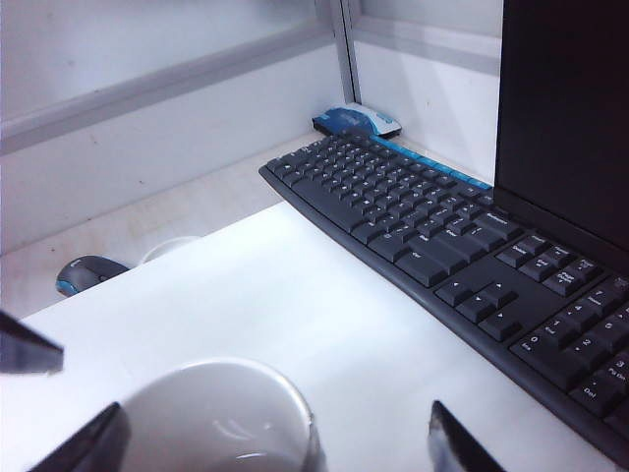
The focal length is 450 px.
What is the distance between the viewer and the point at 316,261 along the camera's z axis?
15.70 inches

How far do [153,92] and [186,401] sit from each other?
0.553m

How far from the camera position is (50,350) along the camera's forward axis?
0.533ft

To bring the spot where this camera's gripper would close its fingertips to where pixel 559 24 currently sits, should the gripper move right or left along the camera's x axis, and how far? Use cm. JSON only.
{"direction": "right", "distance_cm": 11.1}

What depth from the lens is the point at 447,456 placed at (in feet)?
0.284

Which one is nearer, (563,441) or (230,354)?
(563,441)

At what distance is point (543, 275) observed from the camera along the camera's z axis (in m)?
0.302

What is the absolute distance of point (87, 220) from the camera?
66.2 cm

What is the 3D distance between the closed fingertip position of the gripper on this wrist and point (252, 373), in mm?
72

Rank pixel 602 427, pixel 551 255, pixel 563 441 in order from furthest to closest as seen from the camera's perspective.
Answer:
1. pixel 551 255
2. pixel 563 441
3. pixel 602 427

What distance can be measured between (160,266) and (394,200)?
0.234 meters

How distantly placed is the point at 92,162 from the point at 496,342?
58.2 centimetres

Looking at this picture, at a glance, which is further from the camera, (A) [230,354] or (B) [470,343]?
(A) [230,354]

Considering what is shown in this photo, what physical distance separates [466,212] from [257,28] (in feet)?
1.499

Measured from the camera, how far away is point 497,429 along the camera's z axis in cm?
25.1

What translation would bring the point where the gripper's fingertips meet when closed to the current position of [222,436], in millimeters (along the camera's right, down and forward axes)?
(-32, 47, 91)

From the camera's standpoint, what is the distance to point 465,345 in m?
0.299

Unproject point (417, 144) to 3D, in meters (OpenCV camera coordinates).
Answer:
(0.141, -0.132, 0.651)

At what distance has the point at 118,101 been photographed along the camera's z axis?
61.2 cm

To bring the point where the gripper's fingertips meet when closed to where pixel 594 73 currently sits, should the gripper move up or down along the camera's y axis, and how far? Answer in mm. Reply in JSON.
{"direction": "up", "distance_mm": 104}

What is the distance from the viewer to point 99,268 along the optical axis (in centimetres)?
50.6

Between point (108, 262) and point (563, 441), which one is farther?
point (108, 262)

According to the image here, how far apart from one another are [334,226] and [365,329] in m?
0.111

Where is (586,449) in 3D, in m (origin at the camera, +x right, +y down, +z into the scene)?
(0.139, 0.113, 0.234)

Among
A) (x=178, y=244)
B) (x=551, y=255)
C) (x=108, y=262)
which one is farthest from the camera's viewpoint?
(x=178, y=244)

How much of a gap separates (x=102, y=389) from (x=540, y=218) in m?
0.315

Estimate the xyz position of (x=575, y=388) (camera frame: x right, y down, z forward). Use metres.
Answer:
(0.133, 0.081, 0.235)
